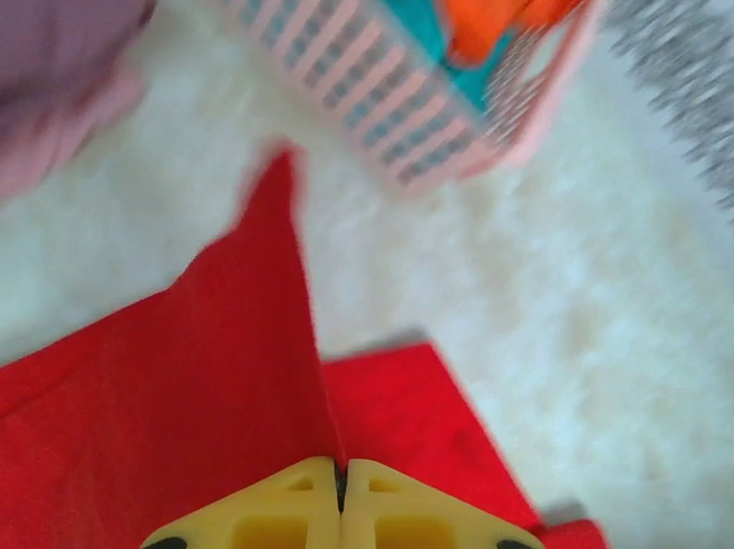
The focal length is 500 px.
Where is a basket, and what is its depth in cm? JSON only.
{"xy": [339, 46], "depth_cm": 23.8}
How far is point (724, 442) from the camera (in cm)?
45.5
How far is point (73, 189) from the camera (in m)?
0.218
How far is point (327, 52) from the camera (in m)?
0.245
